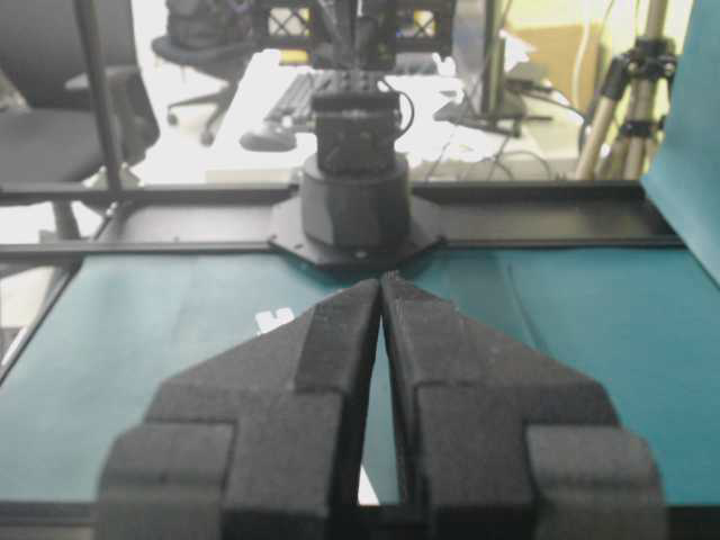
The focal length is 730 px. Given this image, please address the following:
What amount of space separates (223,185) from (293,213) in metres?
0.146

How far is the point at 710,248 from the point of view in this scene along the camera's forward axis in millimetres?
747

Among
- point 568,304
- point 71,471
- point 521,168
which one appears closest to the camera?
point 71,471

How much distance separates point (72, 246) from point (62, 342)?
0.172 meters

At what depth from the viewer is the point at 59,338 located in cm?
65.4

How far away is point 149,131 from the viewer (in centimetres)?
193.7

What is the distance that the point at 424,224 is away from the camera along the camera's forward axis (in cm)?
82.4

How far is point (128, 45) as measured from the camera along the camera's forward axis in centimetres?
179.6

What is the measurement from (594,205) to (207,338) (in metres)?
0.526

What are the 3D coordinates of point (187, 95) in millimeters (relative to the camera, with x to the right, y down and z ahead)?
(-740, -817, 3222)

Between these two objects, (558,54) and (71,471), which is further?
(558,54)

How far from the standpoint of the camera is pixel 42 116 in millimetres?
1975

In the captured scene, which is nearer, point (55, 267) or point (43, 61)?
point (55, 267)

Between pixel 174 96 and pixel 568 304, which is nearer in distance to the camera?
pixel 568 304

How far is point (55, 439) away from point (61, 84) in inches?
62.44

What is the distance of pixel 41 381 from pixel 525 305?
0.439 m

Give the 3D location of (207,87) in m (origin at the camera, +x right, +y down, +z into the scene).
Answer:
(-0.662, -0.866, 3.274)

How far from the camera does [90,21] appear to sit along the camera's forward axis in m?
0.835

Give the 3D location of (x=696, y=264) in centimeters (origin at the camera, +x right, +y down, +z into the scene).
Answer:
(36.4, -1.7, 77.9)

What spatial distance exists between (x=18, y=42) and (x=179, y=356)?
60.33 inches

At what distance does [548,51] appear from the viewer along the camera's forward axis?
230.4 centimetres

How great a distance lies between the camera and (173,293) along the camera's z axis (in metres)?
0.722

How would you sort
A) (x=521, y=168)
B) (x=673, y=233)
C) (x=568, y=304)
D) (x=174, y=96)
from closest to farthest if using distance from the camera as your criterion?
(x=568, y=304) → (x=673, y=233) → (x=521, y=168) → (x=174, y=96)
